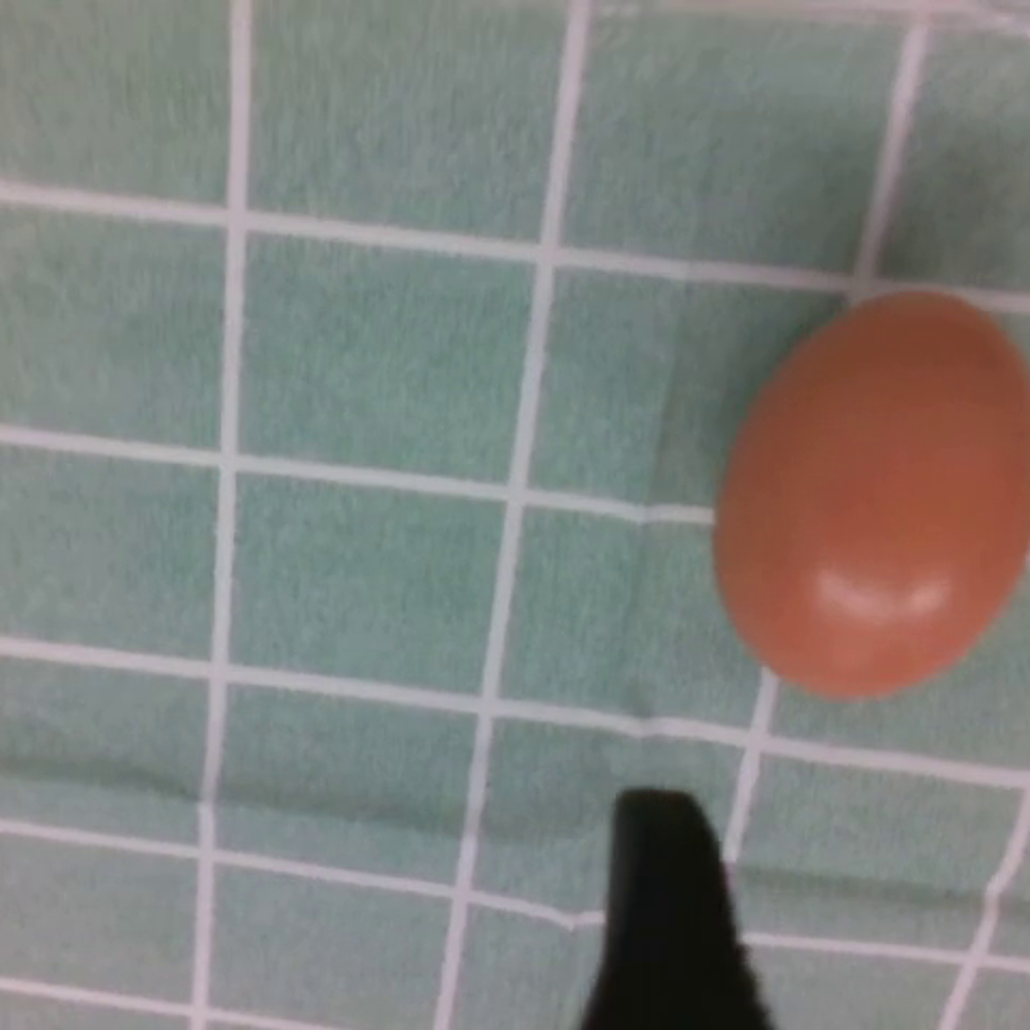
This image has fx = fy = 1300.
Give me the range from the camera to the egg at (883, 494). Answer: I'd estimate 0.173m.
0.03m: is the egg at (883, 494) wider than that? True or false? Answer: true
